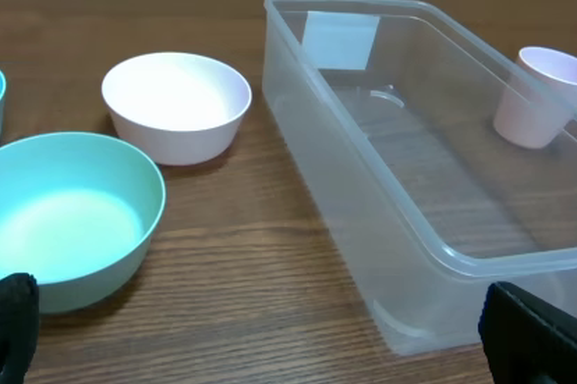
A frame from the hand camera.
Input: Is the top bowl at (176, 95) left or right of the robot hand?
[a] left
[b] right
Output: [a]
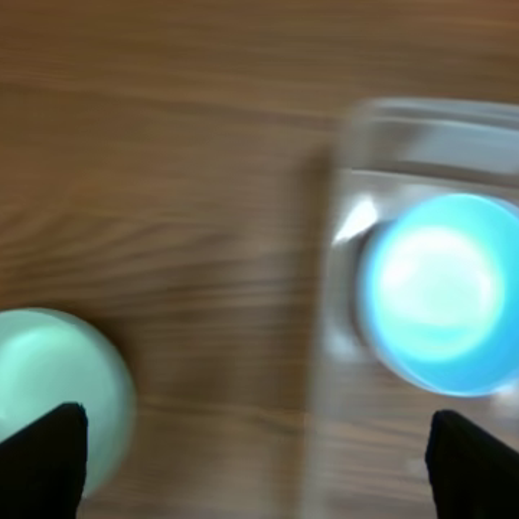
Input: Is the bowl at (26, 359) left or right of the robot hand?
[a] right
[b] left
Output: [b]
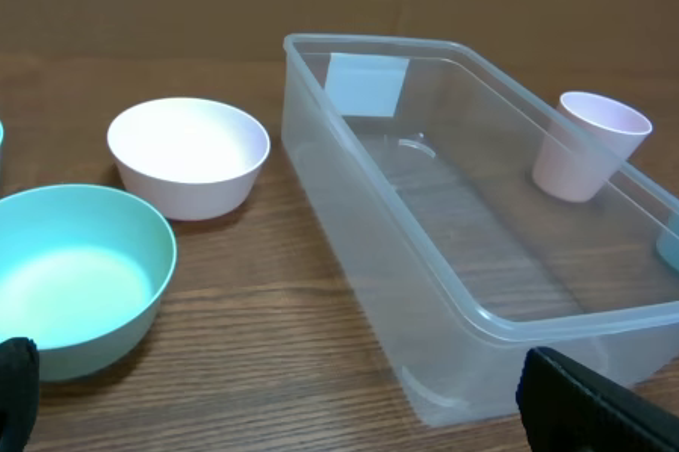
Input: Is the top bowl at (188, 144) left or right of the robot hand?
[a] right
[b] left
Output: [b]
